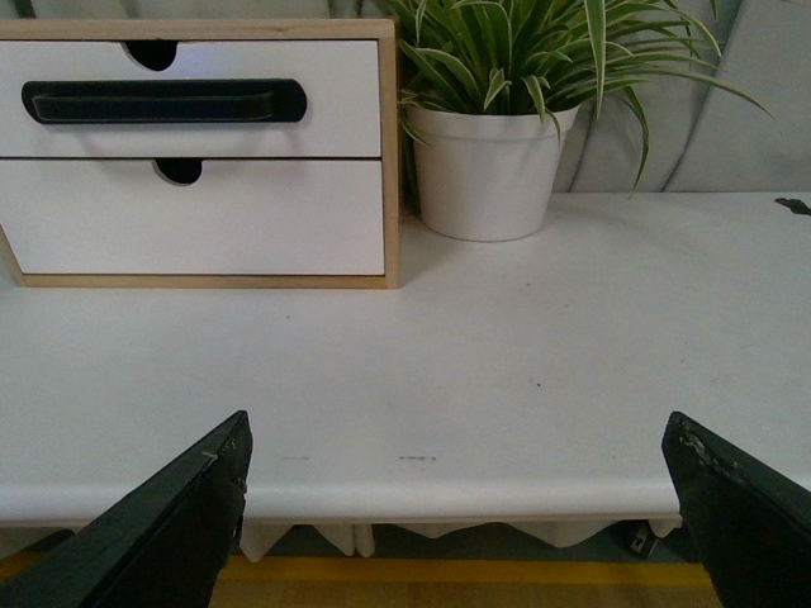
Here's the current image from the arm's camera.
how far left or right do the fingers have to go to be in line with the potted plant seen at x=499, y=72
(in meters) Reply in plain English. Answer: Relative to the jaws, the side-to-side position of the potted plant seen at x=499, y=72 is 0.067m right.
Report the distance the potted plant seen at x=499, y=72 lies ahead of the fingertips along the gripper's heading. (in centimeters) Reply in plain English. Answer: In the pointing direction, the distance still to close between the jaws and the potted plant seen at x=499, y=72 is 37.6cm.
